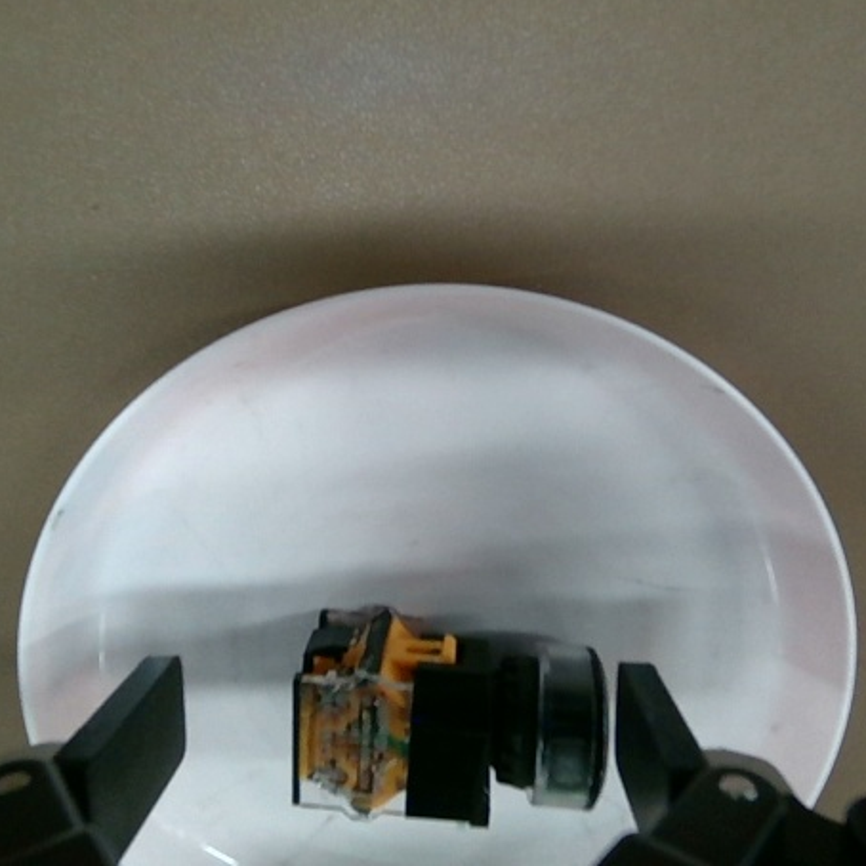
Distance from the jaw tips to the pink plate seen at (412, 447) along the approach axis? ~0.8 cm
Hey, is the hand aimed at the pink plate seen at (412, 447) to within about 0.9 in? no
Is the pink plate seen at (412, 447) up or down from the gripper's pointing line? up
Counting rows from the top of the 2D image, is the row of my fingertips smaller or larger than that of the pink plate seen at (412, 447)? larger
